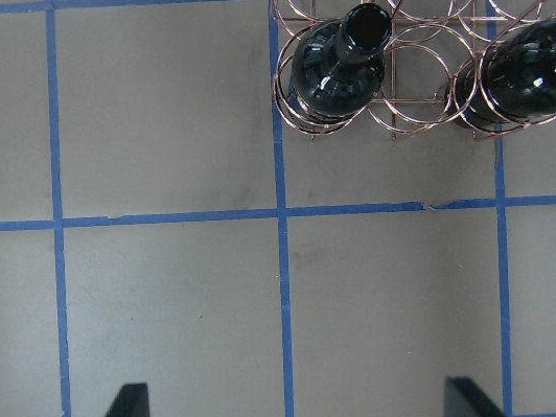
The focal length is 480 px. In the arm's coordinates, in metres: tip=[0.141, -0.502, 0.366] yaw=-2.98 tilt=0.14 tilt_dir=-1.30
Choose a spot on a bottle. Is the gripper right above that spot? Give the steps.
Bottle: pixel (337, 76)
Spot straight below the gripper: (275, 280)
Gap right in the picture ≈ 0.042 m
Gap up in the picture ≈ 0.160 m
Picture right, in the arm's axes = (cos(yaw), sin(yaw)) = (cos(-2.98), sin(-2.98)) = (-0.987, -0.161)
Picture up, in the arm's axes = (-sin(yaw), cos(yaw)) = (0.161, -0.987)
Move = gap right × picture right + gap up × picture up = 0.042 × (-0.987, -0.161) + 0.160 × (0.161, -0.987) = (-0.016, -0.165) m
Goal = tip + move = (0.141, -0.502) + (-0.016, -0.165) = (0.125, -0.667) m
Length of the move = √((-0.016)² + (-0.165)²) = 0.166 m
Lined up (within 0.02 m)? 0.166 ≥ 0.02, so no
